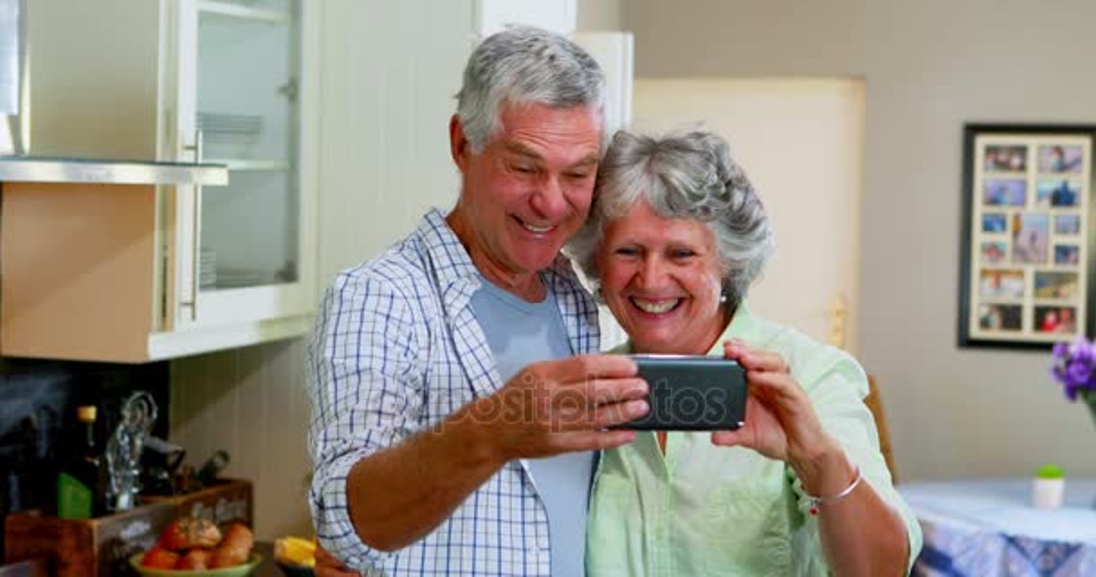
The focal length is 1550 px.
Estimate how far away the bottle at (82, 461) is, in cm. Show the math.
Endpoints: (79, 406), (79, 519)
Actual size ≈ 21.0 cm
Apparent size = 519 − 406 = 113 px
Depth = focal length × actual size / apparent size = 1550 × 21.0 / 113 = 288.1 cm
